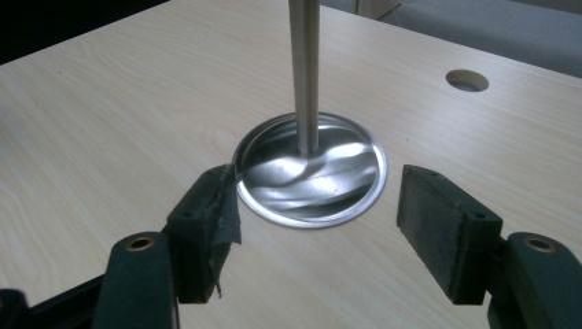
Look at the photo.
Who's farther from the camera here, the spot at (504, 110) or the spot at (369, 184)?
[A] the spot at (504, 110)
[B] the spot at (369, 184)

[A] the spot at (504, 110)

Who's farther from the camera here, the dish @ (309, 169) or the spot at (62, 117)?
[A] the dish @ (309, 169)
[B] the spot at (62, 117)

[B] the spot at (62, 117)

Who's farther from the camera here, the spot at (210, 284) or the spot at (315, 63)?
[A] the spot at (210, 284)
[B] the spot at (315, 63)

[B] the spot at (315, 63)

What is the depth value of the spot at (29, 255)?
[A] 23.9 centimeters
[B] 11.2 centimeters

[A] 23.9 centimeters

